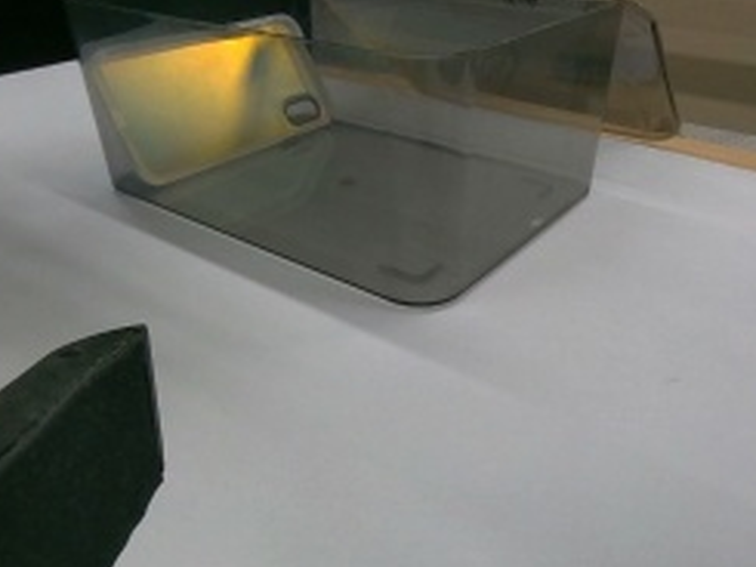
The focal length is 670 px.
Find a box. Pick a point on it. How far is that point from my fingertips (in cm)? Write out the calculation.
Where the fingertips would meet: at (461, 359), depth ≈ 11.2 cm
Box: at (350, 112), depth ≈ 23.9 cm
Forward = object depth - fingertip depth = 23.9 - 11.2 = 12.7 cm
Right of the fingertips ≈ -3.0 cm
Down from the fingertips ≈ -7.9 cm
Straight-line distance = √(forward² + right² + down²) = √(12.7² + (-3.0)² + (-7.9)²) = 15.3 cm
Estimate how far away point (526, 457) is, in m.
0.20
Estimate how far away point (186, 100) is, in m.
0.29
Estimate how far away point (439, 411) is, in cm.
22.0
